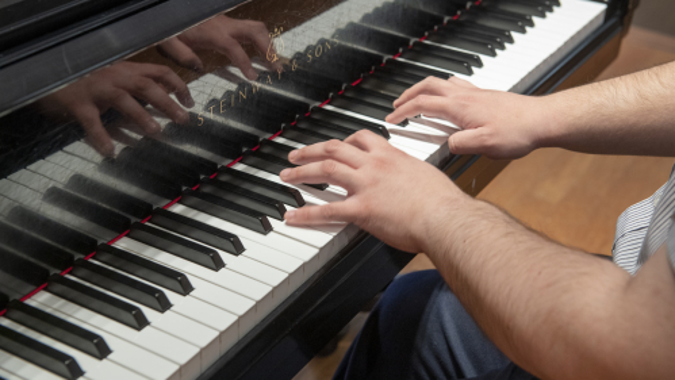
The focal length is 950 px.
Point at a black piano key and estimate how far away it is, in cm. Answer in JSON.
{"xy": [58, 329], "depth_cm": 71.2}
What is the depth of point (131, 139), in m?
0.78
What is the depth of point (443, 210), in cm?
76.1
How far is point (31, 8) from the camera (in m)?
0.74
